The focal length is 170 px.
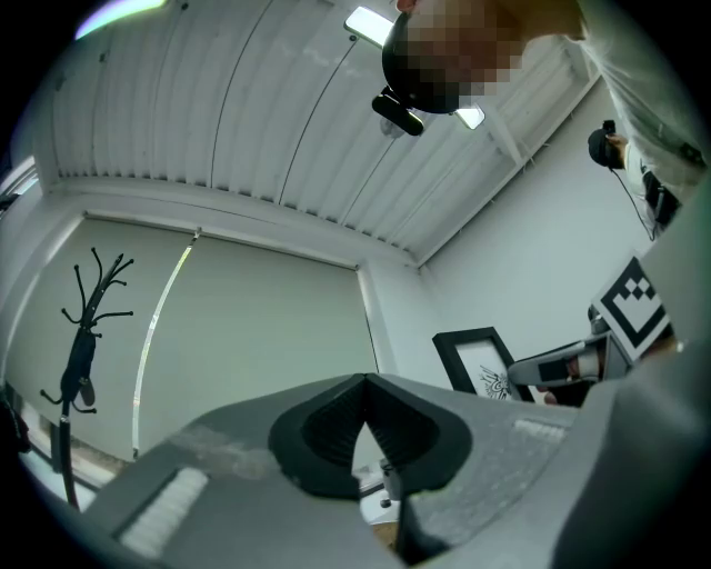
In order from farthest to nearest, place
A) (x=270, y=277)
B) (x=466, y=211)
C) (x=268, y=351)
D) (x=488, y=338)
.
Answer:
(x=466, y=211), (x=270, y=277), (x=268, y=351), (x=488, y=338)

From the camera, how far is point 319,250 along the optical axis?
5.667 feet

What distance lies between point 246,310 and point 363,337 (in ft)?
3.25

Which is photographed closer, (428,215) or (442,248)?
(428,215)

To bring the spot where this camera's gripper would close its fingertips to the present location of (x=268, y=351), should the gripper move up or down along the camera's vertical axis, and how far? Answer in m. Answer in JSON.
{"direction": "down", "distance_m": 0.380}

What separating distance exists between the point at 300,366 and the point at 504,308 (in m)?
1.93

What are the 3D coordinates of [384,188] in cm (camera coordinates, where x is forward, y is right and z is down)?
(150.2, 26.4, -97.9)

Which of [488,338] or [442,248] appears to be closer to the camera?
[488,338]

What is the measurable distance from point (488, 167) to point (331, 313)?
2271 mm

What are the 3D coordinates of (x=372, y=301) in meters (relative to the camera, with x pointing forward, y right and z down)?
(1.618, 0.142, 0.142)

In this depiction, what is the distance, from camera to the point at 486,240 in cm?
161.4

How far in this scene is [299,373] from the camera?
3.359 feet

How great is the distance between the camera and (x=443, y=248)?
208.6cm

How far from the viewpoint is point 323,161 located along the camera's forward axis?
123.3 cm

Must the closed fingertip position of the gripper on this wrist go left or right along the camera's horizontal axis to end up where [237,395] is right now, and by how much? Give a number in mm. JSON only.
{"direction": "left", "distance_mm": 716}

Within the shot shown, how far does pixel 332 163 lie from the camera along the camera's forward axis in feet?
4.14

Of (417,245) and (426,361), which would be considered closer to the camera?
(426,361)

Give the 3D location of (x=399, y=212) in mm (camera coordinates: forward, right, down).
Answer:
(1759, 462, -838)

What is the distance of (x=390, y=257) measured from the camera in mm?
2075

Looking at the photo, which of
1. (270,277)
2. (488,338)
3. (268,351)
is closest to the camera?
(488,338)

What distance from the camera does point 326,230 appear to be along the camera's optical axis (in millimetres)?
1627

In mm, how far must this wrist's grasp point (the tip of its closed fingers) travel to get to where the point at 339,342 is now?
1286

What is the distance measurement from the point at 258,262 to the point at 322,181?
0.94 meters

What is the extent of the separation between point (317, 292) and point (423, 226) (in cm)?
151.1

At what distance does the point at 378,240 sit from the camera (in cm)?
202.3

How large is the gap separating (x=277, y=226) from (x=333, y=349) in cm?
123.3

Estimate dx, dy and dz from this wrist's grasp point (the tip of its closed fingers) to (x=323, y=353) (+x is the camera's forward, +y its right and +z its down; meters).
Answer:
(1.090, -0.267, 0.452)
